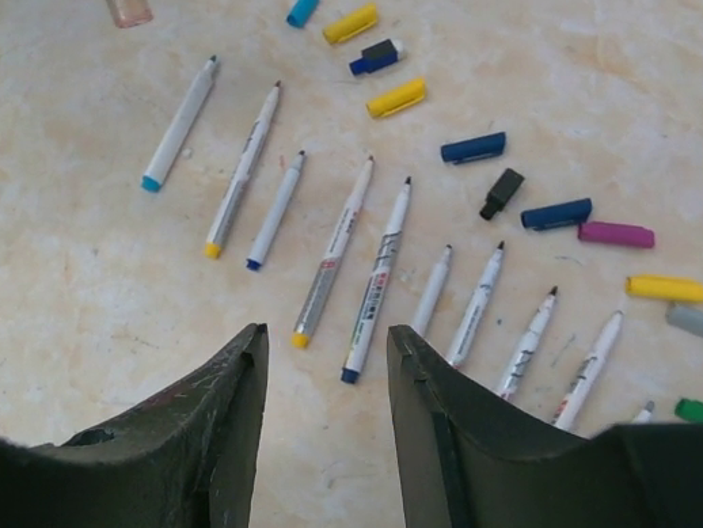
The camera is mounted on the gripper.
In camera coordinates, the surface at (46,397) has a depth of 320 mm.
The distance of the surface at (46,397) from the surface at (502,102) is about 349 mm.
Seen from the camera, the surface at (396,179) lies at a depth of 348 mm.
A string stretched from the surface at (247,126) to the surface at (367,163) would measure 90 mm.
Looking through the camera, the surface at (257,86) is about 378 mm away.
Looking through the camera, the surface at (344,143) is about 359 mm away.
